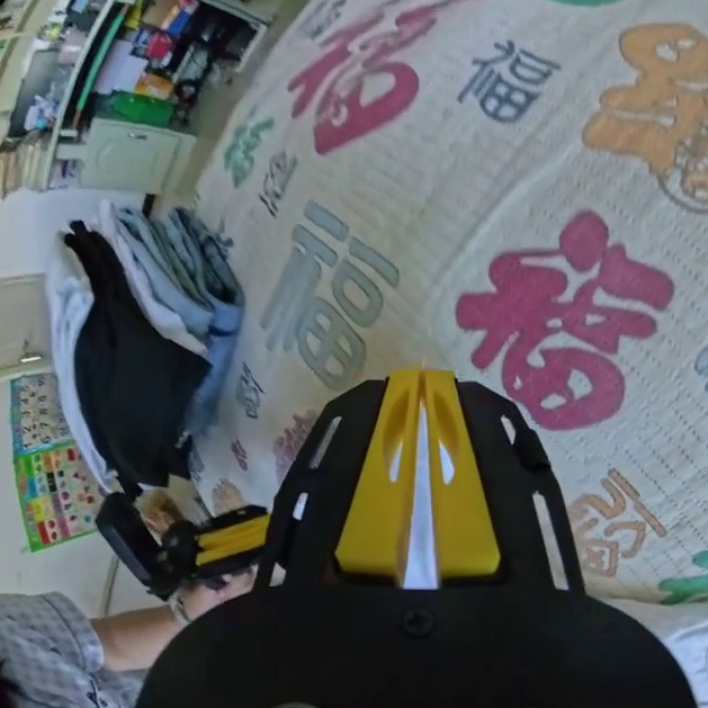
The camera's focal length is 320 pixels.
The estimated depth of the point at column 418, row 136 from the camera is 20.7 cm.
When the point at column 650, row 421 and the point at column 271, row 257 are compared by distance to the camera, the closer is the point at column 650, row 421.
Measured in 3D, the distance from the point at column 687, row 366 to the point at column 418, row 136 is 23.8 cm.
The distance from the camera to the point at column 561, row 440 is 16.3 cm.
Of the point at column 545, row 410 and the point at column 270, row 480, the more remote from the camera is the point at column 270, row 480.
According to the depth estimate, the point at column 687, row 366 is 11.0 cm from the camera.
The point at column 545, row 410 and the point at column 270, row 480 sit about 33.5 cm from each other.
